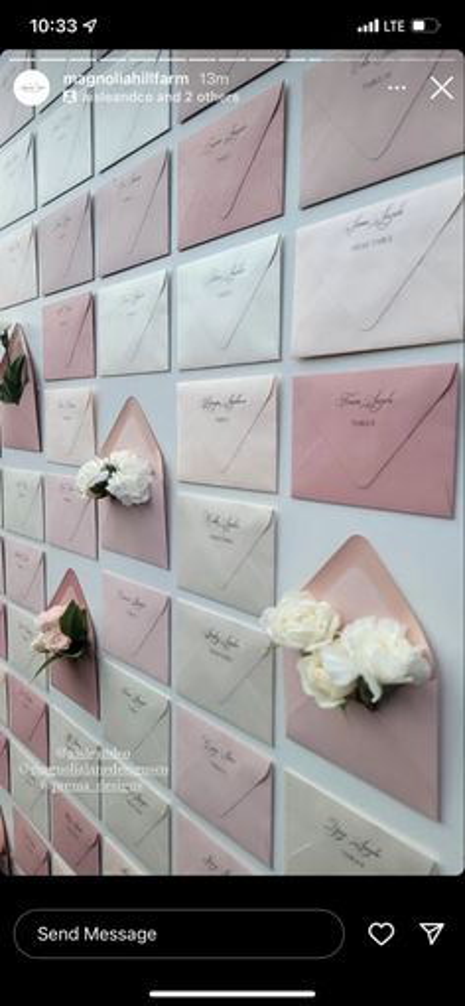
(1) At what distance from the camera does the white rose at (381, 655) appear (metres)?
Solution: 0.464m, roughly.
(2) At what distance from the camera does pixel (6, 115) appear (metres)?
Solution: 0.898m, roughly.
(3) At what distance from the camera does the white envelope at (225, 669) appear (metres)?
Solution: 0.656m, roughly.
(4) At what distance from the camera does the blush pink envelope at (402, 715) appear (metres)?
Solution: 0.499m, roughly.
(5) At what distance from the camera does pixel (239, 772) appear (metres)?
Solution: 0.651m, roughly.
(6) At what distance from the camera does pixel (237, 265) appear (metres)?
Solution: 0.607m, roughly.
